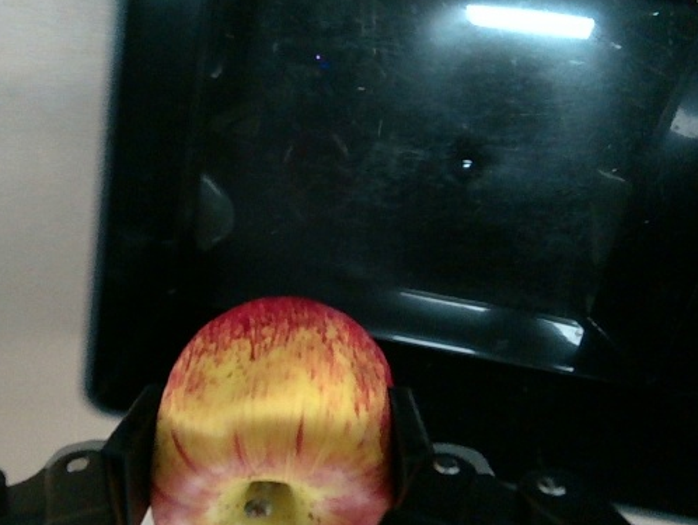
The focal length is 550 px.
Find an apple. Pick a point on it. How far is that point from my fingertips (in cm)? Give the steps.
Where the fingertips would meet: at (277, 429), depth ≈ 16.4 cm
Apple: at (274, 455), depth ≈ 12.2 cm
Ahead = object depth - fingertip depth = 12.2 - 16.4 = -4.2 cm
Right of the fingertips ≈ 0.2 cm
Down from the fingertips ≈ -1.0 cm
Total distance = √(ahead² + right² + down²) = √((-4.2)² + 0.2² + (-1.0)²) = 4.3 cm
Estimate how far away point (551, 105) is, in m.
0.283
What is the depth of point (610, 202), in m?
0.298
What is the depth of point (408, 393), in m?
0.150
